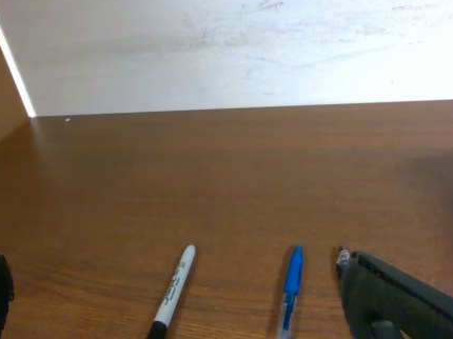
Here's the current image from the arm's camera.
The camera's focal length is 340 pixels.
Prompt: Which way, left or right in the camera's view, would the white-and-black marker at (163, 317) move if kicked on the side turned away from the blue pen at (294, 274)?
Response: right

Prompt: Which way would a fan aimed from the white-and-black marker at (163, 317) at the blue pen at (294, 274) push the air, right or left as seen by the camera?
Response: right

